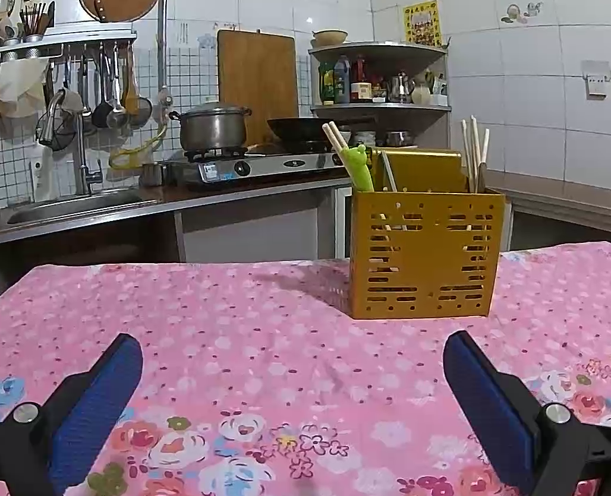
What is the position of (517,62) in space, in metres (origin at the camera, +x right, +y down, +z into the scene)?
(1.042, -0.881, 1.396)

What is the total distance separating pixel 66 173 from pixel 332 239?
43.23 inches

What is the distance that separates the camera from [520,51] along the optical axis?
4.461 ft

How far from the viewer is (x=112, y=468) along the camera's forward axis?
171 millimetres

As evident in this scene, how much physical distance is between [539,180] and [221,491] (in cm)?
162.0

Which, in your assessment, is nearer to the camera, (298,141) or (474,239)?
(474,239)

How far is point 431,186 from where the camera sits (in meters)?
0.400

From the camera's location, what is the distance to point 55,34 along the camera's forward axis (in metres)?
1.013

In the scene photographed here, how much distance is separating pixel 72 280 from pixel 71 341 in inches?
6.82

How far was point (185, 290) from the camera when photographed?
424 mm

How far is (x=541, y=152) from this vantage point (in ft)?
4.722

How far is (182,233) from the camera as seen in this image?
1035 mm

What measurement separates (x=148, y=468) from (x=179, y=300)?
0.781ft

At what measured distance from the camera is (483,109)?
64.04 inches

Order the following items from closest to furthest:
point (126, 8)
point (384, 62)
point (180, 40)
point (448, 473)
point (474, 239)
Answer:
point (448, 473) → point (474, 239) → point (126, 8) → point (180, 40) → point (384, 62)

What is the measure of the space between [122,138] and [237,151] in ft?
1.685

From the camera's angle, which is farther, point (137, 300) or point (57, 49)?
point (57, 49)

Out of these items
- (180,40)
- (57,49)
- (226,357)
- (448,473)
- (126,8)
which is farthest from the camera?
(180,40)

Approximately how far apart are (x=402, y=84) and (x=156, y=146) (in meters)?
1.227

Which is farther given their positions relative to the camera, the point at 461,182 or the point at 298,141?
the point at 298,141

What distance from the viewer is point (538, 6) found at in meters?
1.191

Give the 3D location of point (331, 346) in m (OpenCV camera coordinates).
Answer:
(0.024, 0.087, 0.316)

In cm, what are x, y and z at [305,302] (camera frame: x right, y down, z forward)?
(0.0, 5.9, 39.8)
